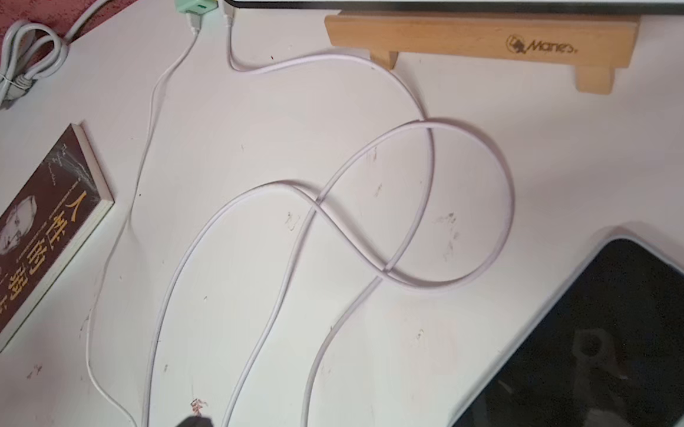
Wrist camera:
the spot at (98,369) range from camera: 15.8 inches.
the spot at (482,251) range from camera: 9.5 inches.
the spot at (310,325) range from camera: 11.5 inches.
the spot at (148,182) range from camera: 17.4 inches.
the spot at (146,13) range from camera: 21.5 inches.
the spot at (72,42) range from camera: 25.1 inches.
